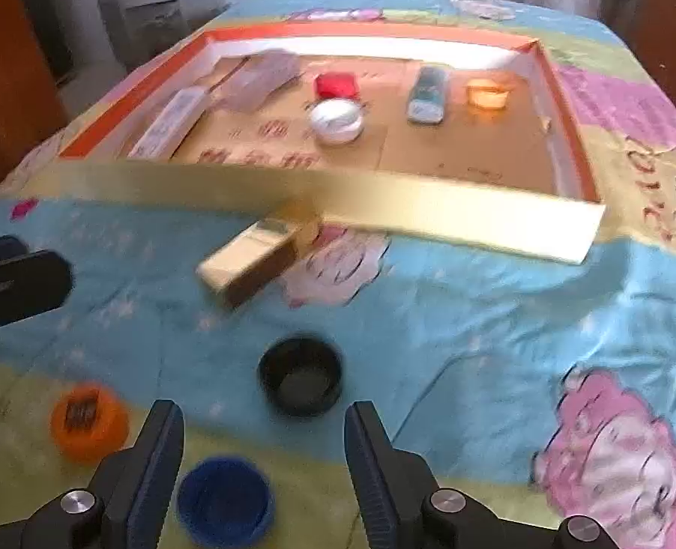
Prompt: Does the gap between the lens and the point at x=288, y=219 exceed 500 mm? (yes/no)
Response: no

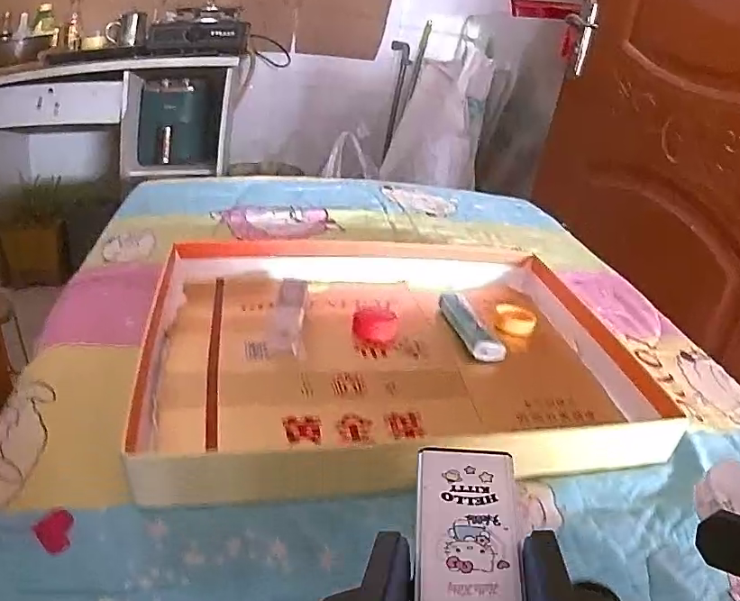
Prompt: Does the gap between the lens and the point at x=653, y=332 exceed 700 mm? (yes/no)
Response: no

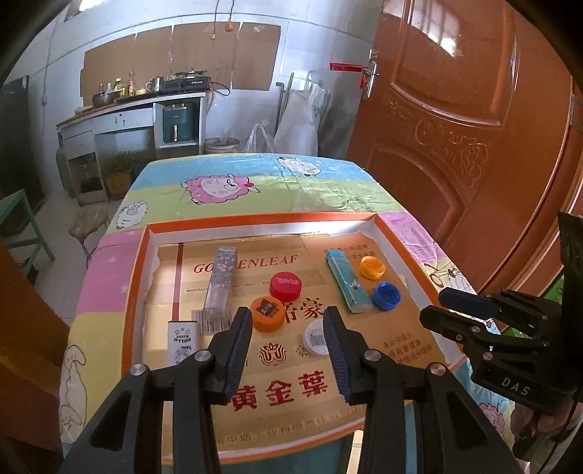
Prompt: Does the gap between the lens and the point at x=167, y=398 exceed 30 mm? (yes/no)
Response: yes

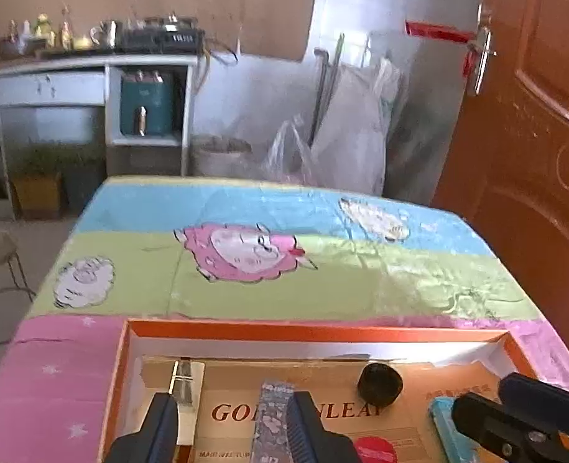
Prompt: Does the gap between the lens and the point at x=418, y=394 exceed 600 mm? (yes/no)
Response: no

